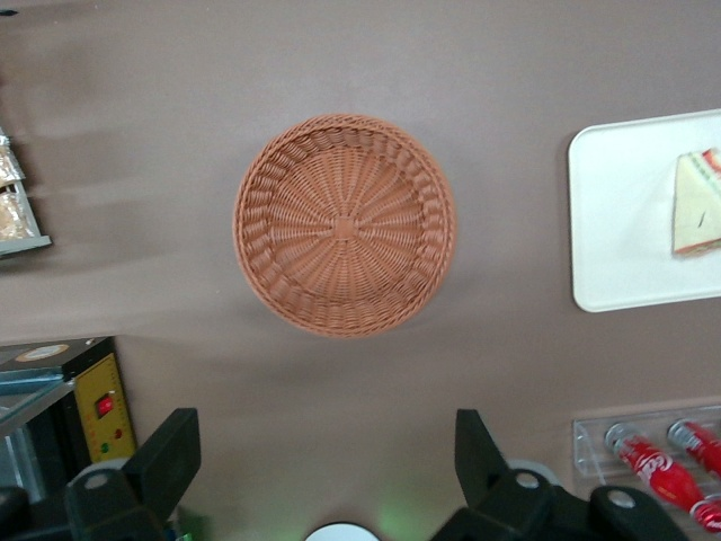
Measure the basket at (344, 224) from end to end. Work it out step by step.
Physical size ≈ 29.1 cm
Opposite edges: (335, 336), (353, 115)
Size in the image = sqrt((353 - 335)^2 + (336 - 115)^2) = 222 px
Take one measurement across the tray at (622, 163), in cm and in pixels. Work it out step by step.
Physical size ≈ 26.7 cm
Opposite edges: (643, 120), (650, 305)
Size in the image = sqrt((650 - 643)^2 + (305 - 120)^2) = 185 px
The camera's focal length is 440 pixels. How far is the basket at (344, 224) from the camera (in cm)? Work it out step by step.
Distance = focal length * physical size / size in the image = 440 * 29.1 / 222 = 57.7 cm
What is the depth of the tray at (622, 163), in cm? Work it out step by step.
Distance = focal length * physical size / size in the image = 440 * 26.7 / 185 = 63.5 cm
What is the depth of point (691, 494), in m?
0.56
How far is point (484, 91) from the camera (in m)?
0.59
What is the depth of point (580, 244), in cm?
63.3
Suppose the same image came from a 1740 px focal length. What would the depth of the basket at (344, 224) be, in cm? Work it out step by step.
Distance = focal length * physical size / size in the image = 1740 * 29.1 / 222 = 228.1 cm
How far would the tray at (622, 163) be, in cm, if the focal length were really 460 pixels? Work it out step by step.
Distance = focal length * physical size / size in the image = 460 * 26.7 / 185 = 66.4 cm
